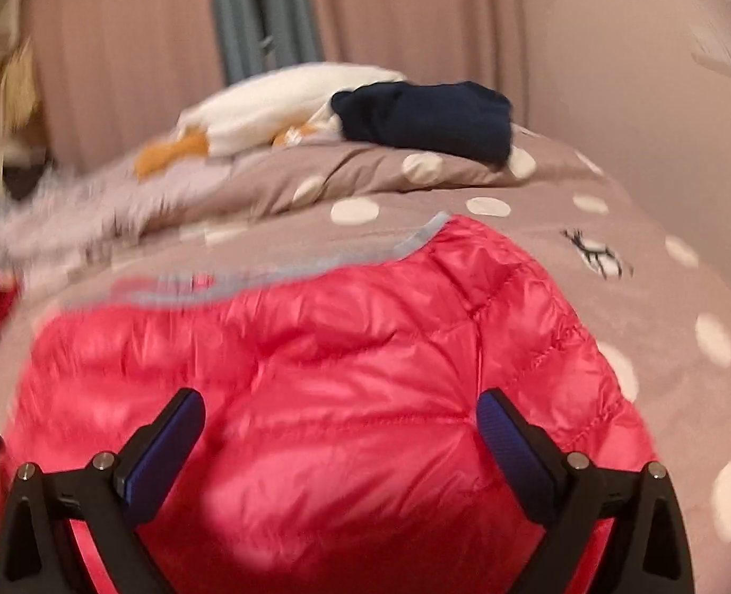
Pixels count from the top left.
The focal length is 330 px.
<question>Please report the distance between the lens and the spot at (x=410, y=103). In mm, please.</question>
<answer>It's roughly 480 mm from the lens.</answer>
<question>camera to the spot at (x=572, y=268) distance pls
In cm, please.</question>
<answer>Roughly 30.0 cm from the viewpoint.</answer>
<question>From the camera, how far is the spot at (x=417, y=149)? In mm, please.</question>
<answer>499 mm or so.</answer>
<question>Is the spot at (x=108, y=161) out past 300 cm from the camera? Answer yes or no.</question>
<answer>No.</answer>
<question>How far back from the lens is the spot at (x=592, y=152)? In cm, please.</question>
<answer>Maybe 84.4 cm.</answer>
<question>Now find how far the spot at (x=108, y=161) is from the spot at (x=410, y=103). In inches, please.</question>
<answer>Best guess: 55.1 in.</answer>
